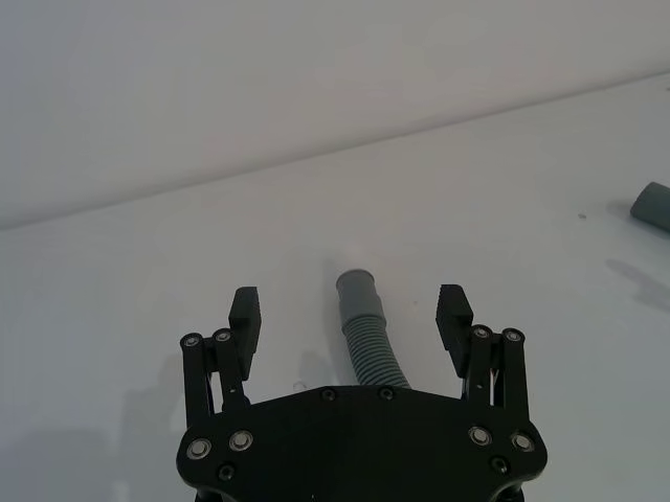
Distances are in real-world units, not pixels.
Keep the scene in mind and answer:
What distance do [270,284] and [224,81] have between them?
169 mm

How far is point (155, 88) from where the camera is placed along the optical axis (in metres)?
0.31

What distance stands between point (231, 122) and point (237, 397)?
284mm

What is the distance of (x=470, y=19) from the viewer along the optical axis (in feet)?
1.17

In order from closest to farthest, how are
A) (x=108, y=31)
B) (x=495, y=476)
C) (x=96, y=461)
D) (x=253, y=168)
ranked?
(x=495, y=476), (x=96, y=461), (x=108, y=31), (x=253, y=168)

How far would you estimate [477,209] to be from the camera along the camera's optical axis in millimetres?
323

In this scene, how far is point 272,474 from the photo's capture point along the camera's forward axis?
91 mm

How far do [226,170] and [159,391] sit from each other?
0.710 feet

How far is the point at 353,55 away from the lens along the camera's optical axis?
13.62 inches

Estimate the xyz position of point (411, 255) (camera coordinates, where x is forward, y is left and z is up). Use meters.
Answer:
(0.289, -0.054, -0.003)

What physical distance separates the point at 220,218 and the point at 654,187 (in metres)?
0.33

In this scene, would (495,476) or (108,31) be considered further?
(108,31)

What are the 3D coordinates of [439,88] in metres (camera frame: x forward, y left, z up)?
(0.398, -0.102, 0.159)

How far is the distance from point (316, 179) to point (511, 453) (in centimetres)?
29.8

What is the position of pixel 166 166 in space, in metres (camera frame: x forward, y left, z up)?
(0.357, 0.146, 0.074)

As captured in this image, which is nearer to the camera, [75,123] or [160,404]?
[160,404]

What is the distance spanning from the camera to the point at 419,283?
10.68 inches

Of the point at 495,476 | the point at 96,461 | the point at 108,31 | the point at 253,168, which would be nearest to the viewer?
the point at 495,476

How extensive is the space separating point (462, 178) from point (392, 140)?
0.09m

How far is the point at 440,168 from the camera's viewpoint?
0.37m

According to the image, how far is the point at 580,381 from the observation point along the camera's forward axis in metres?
0.22

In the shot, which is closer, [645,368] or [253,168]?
[645,368]

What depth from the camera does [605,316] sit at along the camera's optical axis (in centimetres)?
24.3
